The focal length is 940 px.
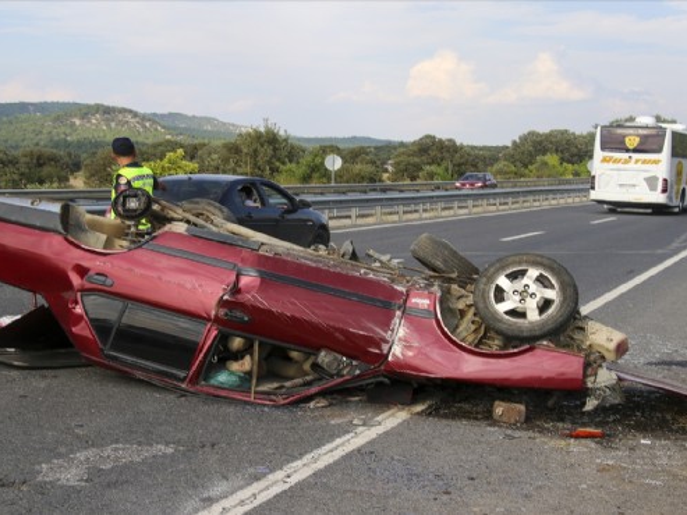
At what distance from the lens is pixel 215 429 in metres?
5.40

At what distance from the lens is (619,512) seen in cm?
421

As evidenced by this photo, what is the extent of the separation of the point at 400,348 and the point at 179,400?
151 cm

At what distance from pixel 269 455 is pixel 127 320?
1.60 m

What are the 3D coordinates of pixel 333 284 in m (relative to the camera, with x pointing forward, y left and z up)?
(5.86, 0.06, -0.17)

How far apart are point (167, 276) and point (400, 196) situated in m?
23.4

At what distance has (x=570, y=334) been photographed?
5868 mm

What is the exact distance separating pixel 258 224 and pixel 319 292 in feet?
24.7

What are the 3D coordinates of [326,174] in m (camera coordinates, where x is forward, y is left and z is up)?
(48.69, 0.87, 4.32)

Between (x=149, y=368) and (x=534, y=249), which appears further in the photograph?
(x=534, y=249)

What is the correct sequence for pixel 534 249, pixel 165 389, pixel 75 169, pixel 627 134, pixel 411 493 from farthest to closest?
pixel 75 169
pixel 627 134
pixel 534 249
pixel 165 389
pixel 411 493

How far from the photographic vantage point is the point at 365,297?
5824mm

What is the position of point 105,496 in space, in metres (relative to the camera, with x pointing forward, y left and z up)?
(4.30, 1.09, -1.10)

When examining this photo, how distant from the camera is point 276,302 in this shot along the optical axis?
577 cm

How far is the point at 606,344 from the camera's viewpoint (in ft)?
18.9

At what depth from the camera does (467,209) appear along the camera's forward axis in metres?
35.6

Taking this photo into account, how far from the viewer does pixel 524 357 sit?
5.56 m

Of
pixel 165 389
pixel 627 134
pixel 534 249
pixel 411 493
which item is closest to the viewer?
pixel 411 493

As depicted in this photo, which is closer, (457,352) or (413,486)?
(413,486)

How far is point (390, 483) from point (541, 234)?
1907 centimetres

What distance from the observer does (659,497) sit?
4.42 meters

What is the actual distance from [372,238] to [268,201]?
24.3ft

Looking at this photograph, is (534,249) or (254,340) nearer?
(254,340)
